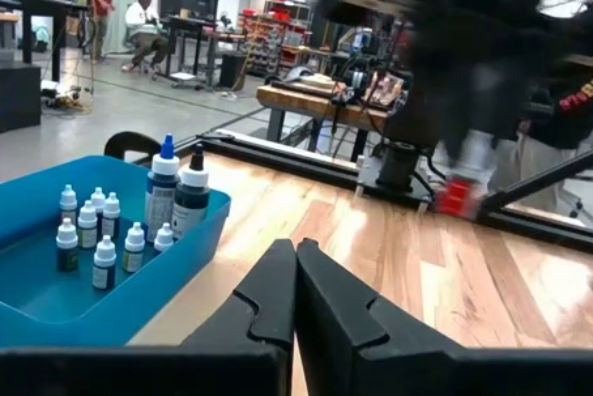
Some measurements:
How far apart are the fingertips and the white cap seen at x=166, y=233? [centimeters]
About 33.4 cm.
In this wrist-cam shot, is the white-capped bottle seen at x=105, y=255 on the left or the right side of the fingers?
Left, judging by the image.
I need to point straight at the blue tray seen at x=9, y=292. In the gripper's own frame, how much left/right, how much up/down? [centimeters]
You'd move 22.3 cm left and 14.8 cm down.
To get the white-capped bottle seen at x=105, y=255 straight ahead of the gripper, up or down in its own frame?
Move the gripper down.
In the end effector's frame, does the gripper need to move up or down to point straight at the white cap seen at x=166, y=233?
The gripper should go down.
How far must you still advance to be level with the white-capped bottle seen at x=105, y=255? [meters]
It's 0.236 m.
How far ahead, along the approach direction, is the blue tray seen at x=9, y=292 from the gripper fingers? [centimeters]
20.7 cm.
